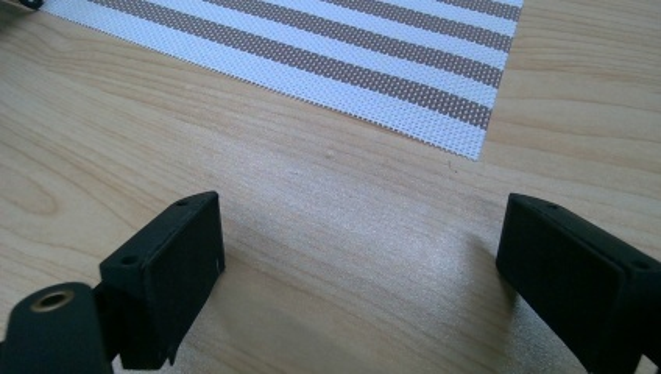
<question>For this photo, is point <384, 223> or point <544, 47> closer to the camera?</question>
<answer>Point <384, 223></answer>
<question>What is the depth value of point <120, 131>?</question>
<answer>126 millimeters</answer>
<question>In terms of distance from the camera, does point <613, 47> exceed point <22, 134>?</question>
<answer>Yes</answer>
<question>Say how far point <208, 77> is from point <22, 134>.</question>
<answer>71 millimeters</answer>
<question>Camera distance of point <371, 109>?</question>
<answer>129 millimeters</answer>
